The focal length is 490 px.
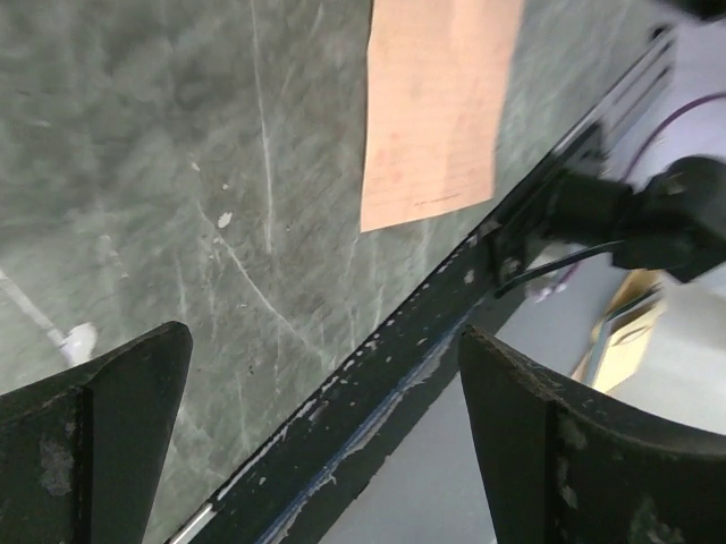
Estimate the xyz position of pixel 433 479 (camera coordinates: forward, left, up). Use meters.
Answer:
(0.470, -0.067, -0.199)

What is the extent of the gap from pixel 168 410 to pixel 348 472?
0.839ft

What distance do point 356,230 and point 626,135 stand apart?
421mm

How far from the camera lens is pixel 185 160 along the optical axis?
0.667 ft

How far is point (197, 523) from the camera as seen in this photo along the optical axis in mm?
270

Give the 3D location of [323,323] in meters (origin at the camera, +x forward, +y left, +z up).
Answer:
(0.296, 0.024, -0.031)

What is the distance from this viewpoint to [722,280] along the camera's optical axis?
36.7cm

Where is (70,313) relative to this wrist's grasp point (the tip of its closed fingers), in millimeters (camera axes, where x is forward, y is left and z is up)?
(39, 103, 2)

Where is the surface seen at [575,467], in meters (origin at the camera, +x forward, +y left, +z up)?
(0.076, -0.032, -0.030)

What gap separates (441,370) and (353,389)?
0.338 ft

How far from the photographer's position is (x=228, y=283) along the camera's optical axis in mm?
238

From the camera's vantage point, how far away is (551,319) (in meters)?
0.565

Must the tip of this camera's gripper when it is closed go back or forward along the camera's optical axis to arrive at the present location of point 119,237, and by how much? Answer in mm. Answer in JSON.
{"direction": "forward", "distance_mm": 44}

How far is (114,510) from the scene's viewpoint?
0.099 m

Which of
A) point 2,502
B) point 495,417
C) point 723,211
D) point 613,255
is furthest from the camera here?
point 613,255

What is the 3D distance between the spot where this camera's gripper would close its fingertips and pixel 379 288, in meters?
0.178

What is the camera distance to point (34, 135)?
0.162 m

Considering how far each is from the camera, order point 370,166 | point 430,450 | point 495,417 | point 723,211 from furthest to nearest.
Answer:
point 430,450 > point 723,211 > point 370,166 > point 495,417

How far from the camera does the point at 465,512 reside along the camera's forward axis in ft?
1.850

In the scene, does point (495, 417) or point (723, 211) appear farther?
point (723, 211)

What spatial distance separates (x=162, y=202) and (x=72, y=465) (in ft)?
0.453

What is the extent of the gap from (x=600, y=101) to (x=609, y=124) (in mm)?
38

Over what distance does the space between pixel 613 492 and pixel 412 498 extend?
1.386 feet

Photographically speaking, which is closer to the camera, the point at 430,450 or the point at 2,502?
the point at 2,502

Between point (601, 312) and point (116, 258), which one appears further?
point (601, 312)

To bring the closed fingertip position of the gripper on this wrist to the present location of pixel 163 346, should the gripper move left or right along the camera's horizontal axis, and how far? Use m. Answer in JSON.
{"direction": "left", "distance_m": 0.040}

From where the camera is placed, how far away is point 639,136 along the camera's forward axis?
0.594 meters
